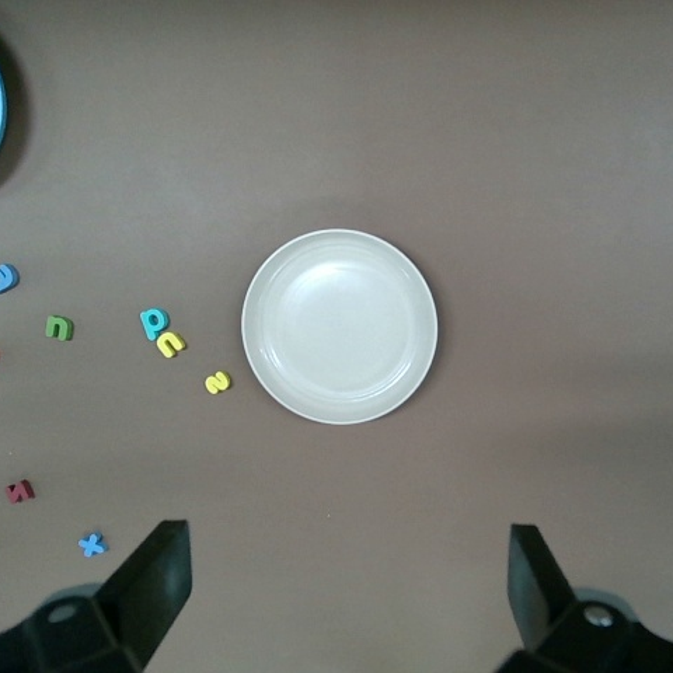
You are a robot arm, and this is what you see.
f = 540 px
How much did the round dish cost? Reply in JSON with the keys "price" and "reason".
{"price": null, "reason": "The photo can't show what the dish cost."}
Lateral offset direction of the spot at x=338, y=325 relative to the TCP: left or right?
left
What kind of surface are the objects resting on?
A plain, smooth brownish-grey surface
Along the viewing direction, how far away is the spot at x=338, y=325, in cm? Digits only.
56.8
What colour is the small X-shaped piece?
Blue
